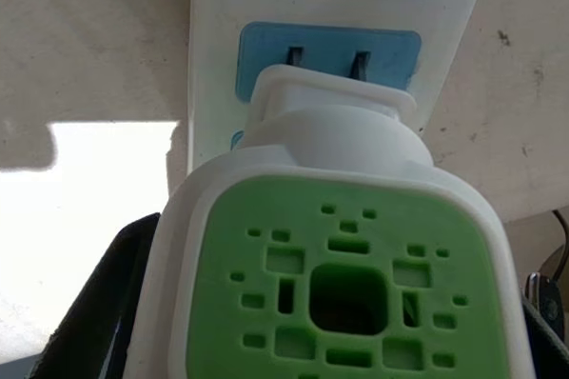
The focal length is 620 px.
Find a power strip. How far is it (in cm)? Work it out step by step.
Position in the image: (217, 45)
Opposite edges: (188, 45), (458, 45)
Span in the image = 458 - 188 = 270 px
True span ≈ 6.1 cm
Depth = focal length · true span / span in the image = 620 · 6.1 / 270 = 14.0 cm
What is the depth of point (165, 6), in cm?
16.6
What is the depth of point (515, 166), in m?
0.209
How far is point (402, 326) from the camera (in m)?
0.079
